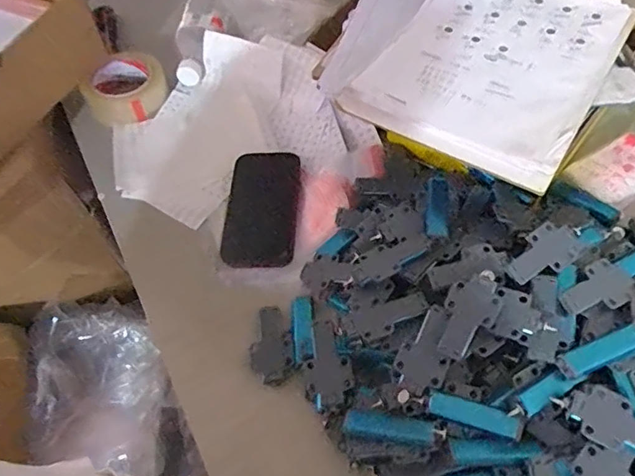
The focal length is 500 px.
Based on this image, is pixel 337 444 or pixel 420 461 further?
pixel 337 444

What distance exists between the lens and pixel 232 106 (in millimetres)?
676

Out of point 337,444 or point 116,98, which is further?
point 116,98

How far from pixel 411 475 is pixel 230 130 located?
1.502 ft

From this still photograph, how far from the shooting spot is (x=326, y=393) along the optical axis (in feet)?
1.501

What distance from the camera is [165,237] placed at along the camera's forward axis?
0.579 metres

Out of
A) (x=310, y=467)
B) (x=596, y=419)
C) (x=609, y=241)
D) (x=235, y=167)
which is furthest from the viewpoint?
(x=235, y=167)

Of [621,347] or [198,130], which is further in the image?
[198,130]

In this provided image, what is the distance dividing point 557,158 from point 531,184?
37 millimetres

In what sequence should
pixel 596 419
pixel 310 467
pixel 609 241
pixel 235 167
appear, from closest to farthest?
pixel 596 419, pixel 310 467, pixel 609 241, pixel 235 167

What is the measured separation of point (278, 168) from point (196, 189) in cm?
10.7

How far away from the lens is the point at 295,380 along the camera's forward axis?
1.568 feet

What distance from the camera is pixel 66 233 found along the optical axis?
0.754m

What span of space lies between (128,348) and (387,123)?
1.887 ft

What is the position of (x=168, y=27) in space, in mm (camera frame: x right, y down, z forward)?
(-246, -347, 819)

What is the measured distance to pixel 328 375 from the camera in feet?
1.509

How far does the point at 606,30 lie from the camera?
1.864 feet

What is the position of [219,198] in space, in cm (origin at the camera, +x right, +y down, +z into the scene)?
(-12.4, -4.9, 62.3)

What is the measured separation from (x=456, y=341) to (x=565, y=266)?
12.9 cm

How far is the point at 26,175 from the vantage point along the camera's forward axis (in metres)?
0.640

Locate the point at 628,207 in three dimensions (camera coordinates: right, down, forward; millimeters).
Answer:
(355, -34, 572)

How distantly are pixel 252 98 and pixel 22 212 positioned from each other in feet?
1.153

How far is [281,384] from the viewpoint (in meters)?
0.480
